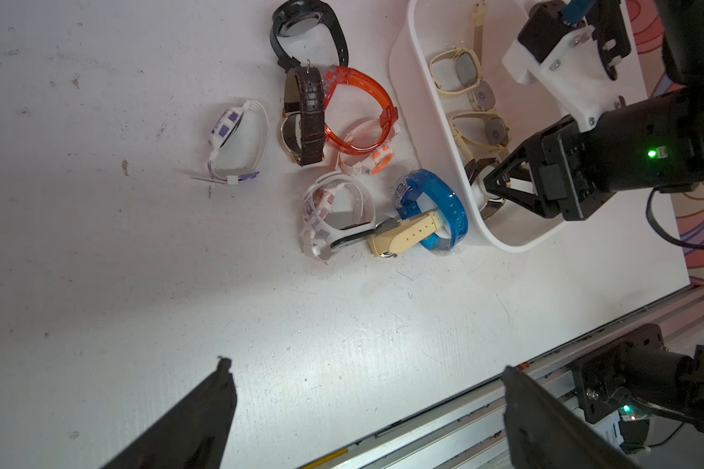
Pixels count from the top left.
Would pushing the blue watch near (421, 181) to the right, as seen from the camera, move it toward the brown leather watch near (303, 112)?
No
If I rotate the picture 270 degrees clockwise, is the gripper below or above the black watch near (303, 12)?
Above
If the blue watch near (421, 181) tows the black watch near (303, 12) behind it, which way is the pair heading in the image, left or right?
Right
